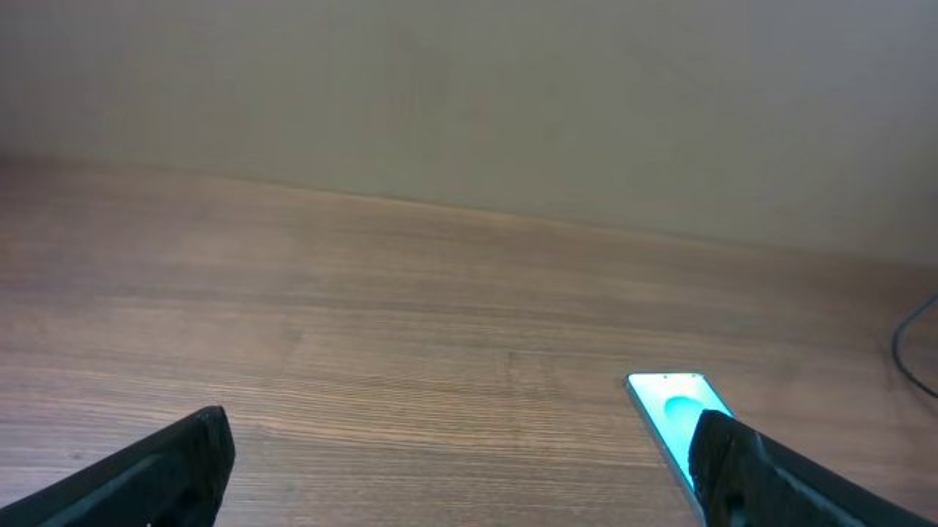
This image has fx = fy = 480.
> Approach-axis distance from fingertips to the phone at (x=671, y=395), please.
20.9 centimetres from the fingertips.
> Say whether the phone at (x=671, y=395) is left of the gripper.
no
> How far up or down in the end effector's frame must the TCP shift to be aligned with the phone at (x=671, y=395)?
Go 17.6 centimetres down.
